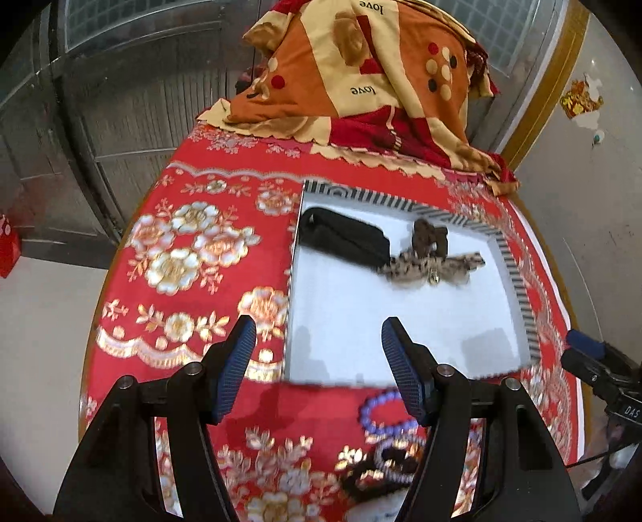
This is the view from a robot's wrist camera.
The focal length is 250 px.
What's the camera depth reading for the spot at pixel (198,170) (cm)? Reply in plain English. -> In camera coordinates, the spot at pixel (198,170) has a depth of 32.6 cm.
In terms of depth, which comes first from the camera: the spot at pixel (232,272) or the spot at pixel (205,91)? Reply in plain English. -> Of the spot at pixel (205,91) and the spot at pixel (232,272), the one nearer the lens is the spot at pixel (232,272).
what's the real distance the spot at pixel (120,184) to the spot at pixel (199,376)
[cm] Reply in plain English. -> As the crow flies, the spot at pixel (120,184) to the spot at pixel (199,376) is 114.1 cm.
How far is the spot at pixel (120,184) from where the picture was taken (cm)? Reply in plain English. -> The spot at pixel (120,184) has a depth from the camera of 77.6 cm.
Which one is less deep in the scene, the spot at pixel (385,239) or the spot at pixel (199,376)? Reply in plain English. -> Comparing the spot at pixel (385,239) and the spot at pixel (199,376), the smaller distance from the camera belongs to the spot at pixel (199,376).
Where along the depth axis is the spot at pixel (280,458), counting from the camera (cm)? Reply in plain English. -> The spot at pixel (280,458) appears at a camera distance of 16.0 cm.
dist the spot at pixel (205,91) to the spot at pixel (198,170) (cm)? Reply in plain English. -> The actual distance between the spot at pixel (205,91) and the spot at pixel (198,170) is close to 44.8 cm.
